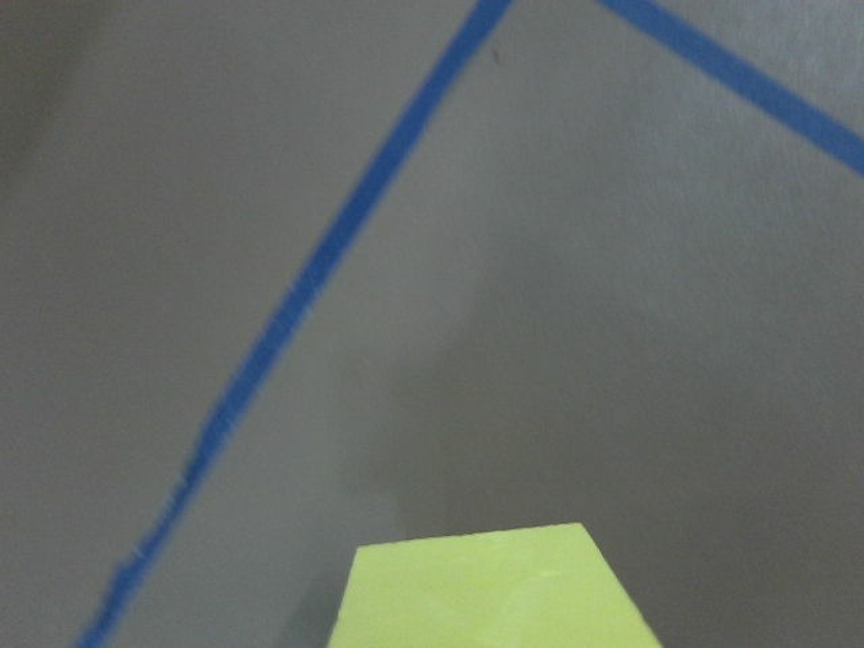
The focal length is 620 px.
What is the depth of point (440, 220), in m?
0.207
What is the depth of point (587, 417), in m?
0.202
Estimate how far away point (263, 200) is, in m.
0.213
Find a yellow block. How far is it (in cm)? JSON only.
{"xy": [424, 600], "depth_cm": 13.4}
